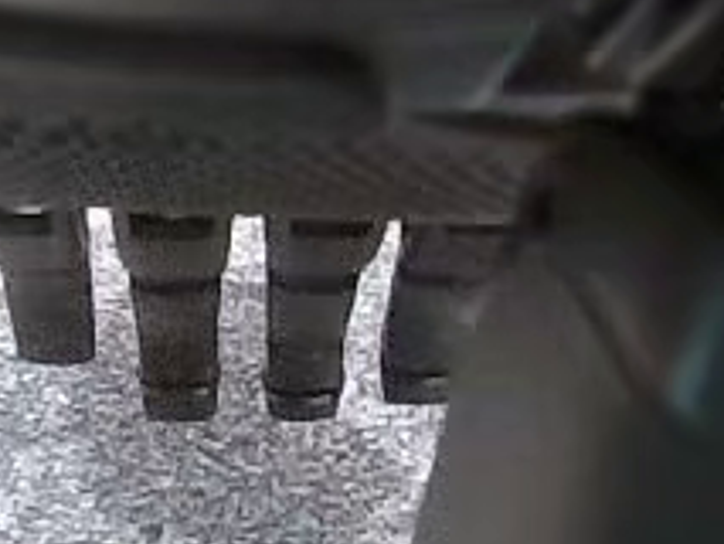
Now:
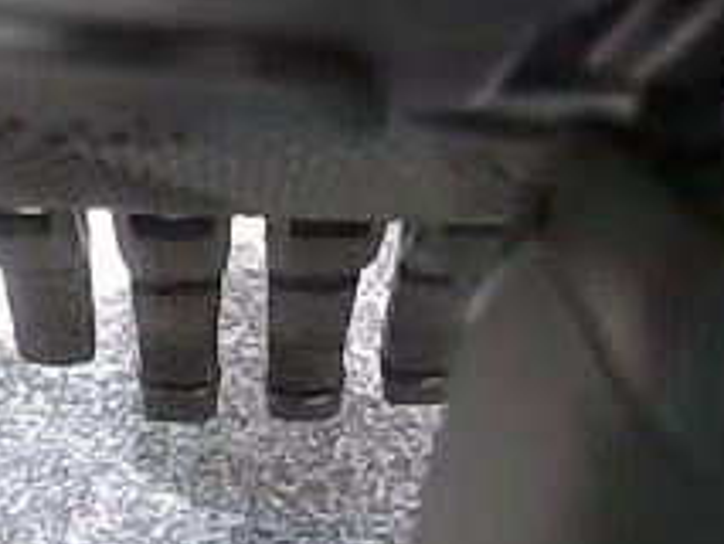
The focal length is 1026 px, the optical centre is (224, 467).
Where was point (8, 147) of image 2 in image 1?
on the gripper
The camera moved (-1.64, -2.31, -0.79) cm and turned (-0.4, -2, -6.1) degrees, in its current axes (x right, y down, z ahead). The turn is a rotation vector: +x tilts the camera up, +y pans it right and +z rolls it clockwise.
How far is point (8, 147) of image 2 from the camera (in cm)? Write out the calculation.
Same point in image 1: it moves with the camera, so can't triangulate
Estimated depth ~ 7.9 cm
